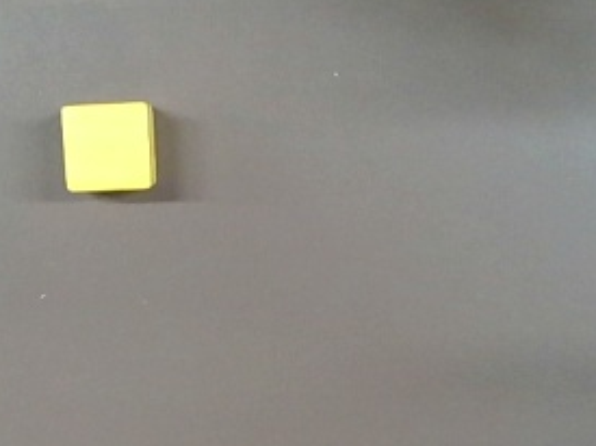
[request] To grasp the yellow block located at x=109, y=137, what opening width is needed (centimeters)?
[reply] 5.1 centimeters
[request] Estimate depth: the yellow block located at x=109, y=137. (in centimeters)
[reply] 48.0 centimeters
